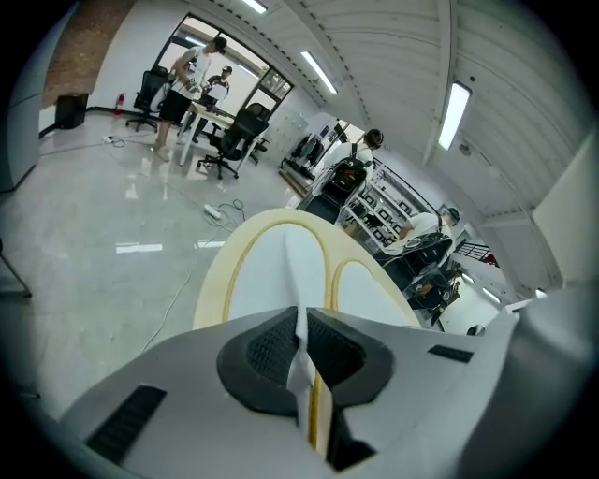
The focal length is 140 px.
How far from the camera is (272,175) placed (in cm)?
380.6

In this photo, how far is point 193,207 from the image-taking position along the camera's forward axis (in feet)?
4.263

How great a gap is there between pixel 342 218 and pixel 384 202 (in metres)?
1.212

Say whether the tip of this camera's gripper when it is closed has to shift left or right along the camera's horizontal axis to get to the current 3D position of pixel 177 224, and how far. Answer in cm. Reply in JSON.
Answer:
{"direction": "left", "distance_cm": 114.0}

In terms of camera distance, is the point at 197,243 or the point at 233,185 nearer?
the point at 197,243

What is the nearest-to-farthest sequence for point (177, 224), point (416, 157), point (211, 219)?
point (177, 224)
point (211, 219)
point (416, 157)

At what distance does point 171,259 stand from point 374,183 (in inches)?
147.19

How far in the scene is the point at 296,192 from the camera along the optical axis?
409.9 centimetres

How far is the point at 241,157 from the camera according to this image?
6.173 feet

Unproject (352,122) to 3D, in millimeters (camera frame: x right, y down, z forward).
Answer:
(1661, -3822, 3642)

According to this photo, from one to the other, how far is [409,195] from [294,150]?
4393mm

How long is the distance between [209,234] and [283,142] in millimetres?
4355

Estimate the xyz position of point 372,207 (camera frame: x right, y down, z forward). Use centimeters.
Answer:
(172.2, -78.8, 312.8)

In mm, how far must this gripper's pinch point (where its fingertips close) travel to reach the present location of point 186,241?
1361

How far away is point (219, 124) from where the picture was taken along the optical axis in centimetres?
142.0

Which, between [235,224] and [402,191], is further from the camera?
[402,191]

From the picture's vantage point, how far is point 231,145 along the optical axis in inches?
64.38

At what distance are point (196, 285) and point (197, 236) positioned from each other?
1.622ft

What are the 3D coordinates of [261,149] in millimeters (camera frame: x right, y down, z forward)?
(-1065, -2470, 3383)

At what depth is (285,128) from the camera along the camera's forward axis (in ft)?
12.505

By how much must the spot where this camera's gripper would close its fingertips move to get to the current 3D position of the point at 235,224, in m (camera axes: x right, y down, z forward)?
(-0.777, -0.231, 1.461)

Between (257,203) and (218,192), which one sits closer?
(218,192)

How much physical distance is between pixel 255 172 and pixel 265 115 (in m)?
1.754

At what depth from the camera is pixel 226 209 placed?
5.394 feet

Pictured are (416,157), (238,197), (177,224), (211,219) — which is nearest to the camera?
(177,224)

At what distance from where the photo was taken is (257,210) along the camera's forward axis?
6.894 ft
